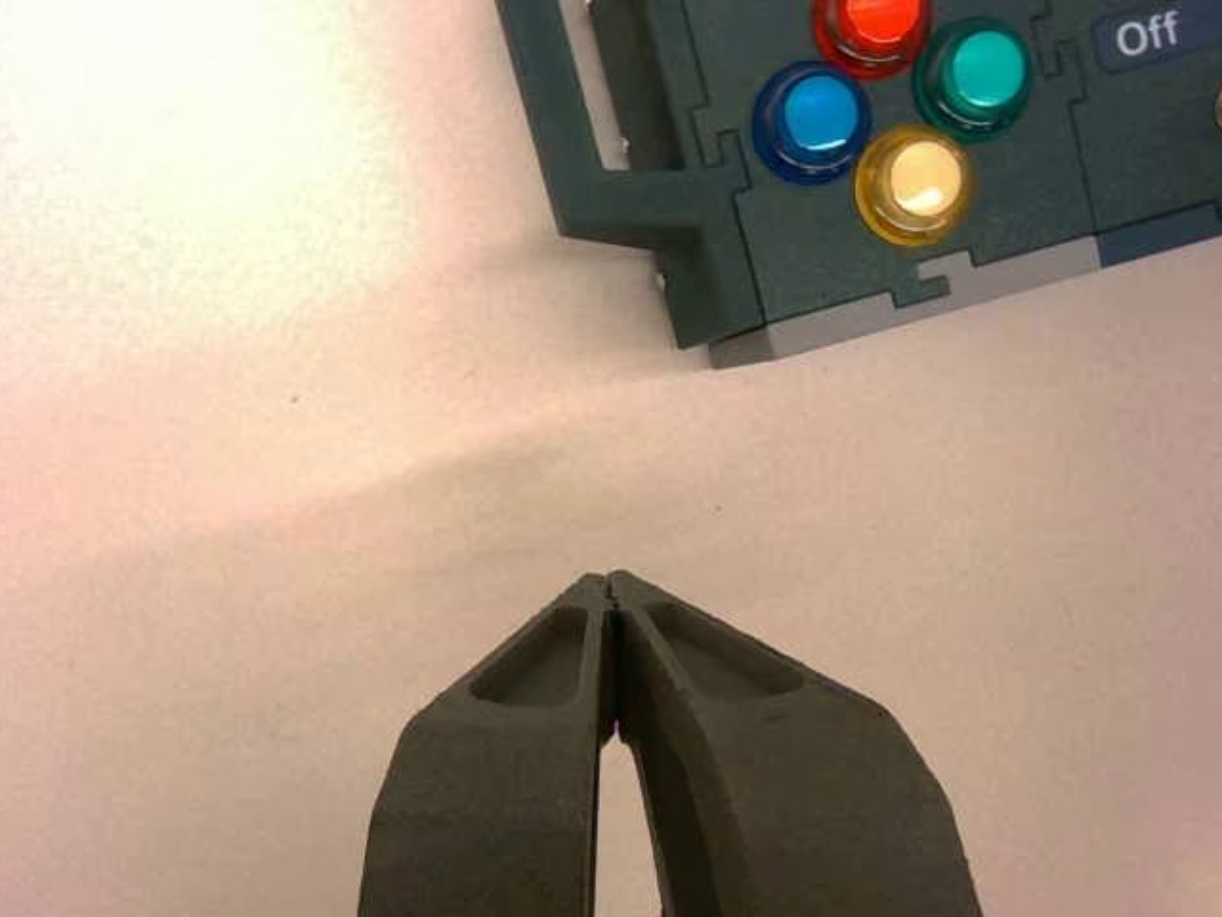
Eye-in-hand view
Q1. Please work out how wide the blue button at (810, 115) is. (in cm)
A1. 3.1

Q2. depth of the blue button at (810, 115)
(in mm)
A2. 216

